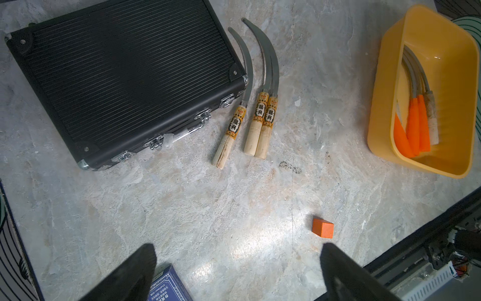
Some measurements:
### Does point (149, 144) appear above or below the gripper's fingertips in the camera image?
In the camera image, point (149, 144) is above the gripper's fingertips.

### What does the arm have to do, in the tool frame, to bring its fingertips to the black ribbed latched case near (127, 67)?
Using the gripper's own axes, the move from the fingertips to the black ribbed latched case near (127, 67) is 0.170 metres to the left, 0.082 metres up and 0.228 metres forward.

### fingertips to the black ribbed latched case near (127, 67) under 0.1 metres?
Nope

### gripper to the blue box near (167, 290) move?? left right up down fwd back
Should be 0.121 metres to the left, 0.244 metres down and 0.100 metres forward.

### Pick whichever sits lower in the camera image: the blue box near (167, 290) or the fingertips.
The blue box near (167, 290) is lower in the camera image.

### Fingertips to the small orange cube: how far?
Around 0.331 metres, I'd say.

